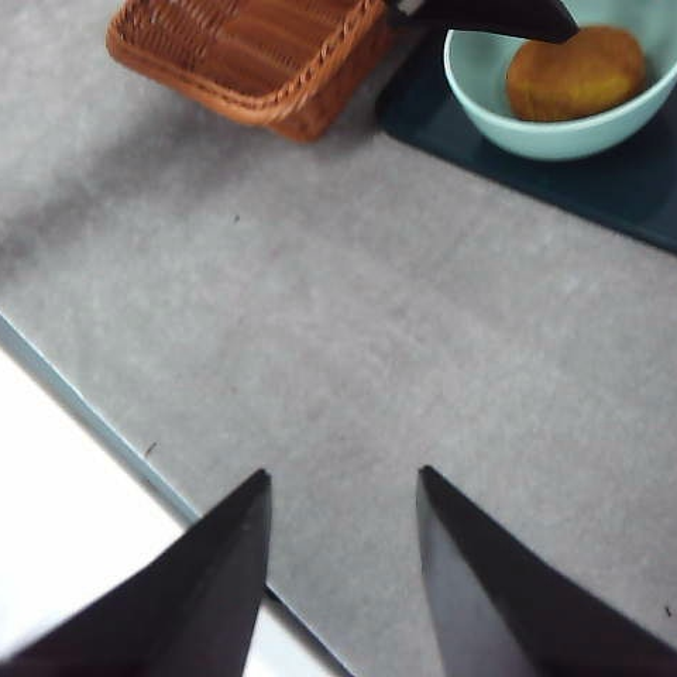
Input: Should the operator aim the camera further right or left to frame the brownish-orange fruit in the middle?
Output: right
Input: To centre the brownish-orange fruit by extending the frame, which side should I extend, right or left?
Output: right
